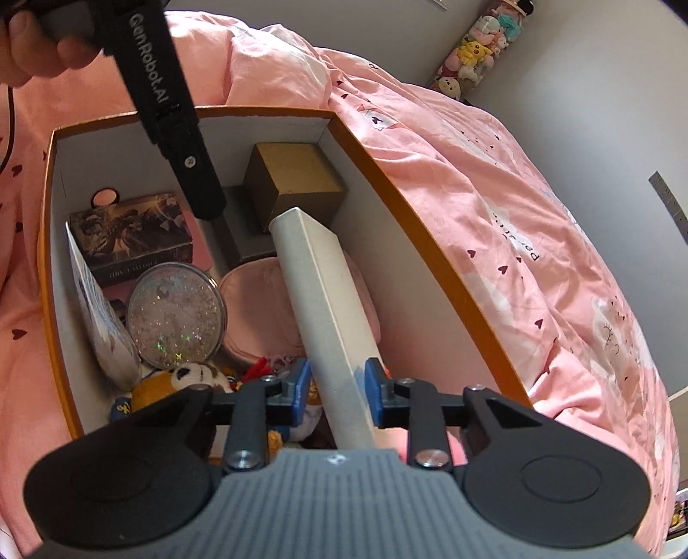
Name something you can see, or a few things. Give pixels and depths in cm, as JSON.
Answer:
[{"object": "long white box", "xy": [327, 310], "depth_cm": 15.7}, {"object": "white leaflet", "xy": [99, 310], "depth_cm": 11.5}, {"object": "dark card box", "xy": [133, 232], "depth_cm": 18.3}, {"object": "orange box", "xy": [430, 258], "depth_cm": 20.4}, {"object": "gold cube box", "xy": [297, 181], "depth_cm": 22.1}, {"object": "round glitter disc", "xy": [176, 318], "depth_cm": 18.2}]

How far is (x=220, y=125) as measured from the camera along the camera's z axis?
19.0 centimetres

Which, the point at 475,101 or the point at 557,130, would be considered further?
the point at 475,101

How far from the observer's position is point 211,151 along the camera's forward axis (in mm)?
206

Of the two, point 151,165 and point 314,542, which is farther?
point 151,165

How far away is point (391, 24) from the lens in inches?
50.39

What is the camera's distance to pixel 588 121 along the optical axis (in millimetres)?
1228

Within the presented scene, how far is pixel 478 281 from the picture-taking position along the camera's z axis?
1.048 feet

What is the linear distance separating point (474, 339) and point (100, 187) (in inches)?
10.77

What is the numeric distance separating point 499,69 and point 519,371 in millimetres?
2123

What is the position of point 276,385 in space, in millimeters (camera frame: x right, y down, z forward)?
(-20, 31, 99)

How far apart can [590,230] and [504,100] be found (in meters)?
0.969

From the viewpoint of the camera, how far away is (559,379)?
288 mm

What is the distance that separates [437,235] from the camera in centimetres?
33.2

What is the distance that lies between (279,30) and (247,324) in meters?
0.508

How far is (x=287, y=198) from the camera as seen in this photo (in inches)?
8.53

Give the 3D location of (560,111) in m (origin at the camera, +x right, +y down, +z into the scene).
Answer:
(1.309, -1.053, 1.343)

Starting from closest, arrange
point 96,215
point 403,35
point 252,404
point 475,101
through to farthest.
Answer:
point 252,404 < point 96,215 < point 403,35 < point 475,101
